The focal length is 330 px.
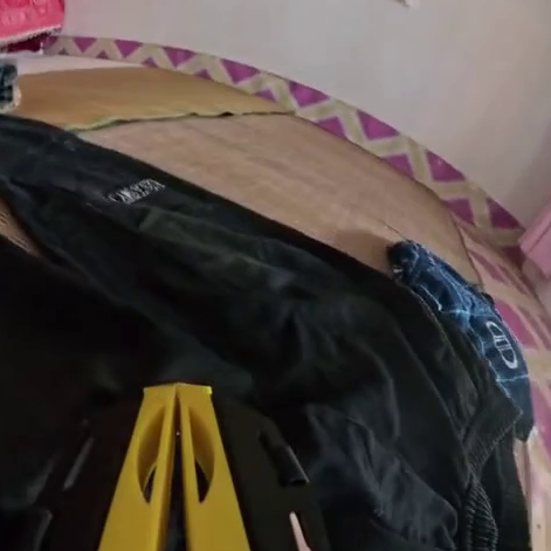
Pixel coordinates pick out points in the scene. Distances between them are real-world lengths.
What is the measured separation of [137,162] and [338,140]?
5.158 ft

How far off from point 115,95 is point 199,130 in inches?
16.89

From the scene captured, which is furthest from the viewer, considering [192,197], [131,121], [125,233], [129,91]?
[129,91]

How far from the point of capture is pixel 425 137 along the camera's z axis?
2043 millimetres

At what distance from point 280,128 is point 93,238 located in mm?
1327

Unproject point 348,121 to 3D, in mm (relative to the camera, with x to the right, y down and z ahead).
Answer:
(505, -1016, 2151)

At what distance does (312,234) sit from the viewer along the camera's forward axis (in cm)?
65.5

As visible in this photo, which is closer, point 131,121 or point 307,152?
point 131,121

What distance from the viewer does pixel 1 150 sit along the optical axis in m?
0.492

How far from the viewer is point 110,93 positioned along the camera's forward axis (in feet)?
3.710

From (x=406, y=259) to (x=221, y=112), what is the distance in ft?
3.340

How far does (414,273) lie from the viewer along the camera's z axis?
61.5 centimetres

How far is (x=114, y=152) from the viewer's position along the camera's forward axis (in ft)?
2.036

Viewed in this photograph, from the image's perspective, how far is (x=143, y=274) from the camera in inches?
13.39

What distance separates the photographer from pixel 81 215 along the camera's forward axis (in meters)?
0.385

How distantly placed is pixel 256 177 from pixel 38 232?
54.9cm

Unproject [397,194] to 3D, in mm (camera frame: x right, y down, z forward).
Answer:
(522, -360, 1431)

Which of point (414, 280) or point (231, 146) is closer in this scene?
point (414, 280)

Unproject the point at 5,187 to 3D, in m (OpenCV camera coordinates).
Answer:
(-0.380, -0.166, 0.392)

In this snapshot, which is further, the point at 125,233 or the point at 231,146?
the point at 231,146

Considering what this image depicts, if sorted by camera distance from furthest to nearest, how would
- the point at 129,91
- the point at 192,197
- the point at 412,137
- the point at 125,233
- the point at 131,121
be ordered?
the point at 412,137 → the point at 129,91 → the point at 131,121 → the point at 192,197 → the point at 125,233

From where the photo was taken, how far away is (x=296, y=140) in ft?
4.631

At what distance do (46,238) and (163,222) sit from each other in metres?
0.151
